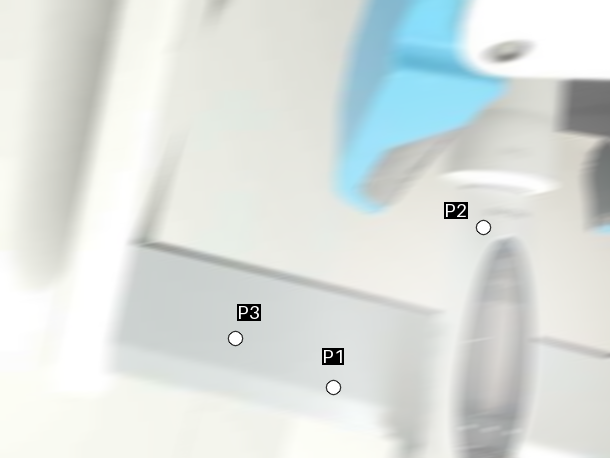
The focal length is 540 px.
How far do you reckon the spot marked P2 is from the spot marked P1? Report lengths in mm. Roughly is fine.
around 78 millimeters
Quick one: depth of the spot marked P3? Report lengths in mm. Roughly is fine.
around 198 millimeters
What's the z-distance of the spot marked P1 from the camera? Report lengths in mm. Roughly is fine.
around 195 millimeters
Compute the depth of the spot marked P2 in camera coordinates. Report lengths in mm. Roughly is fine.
around 173 millimeters
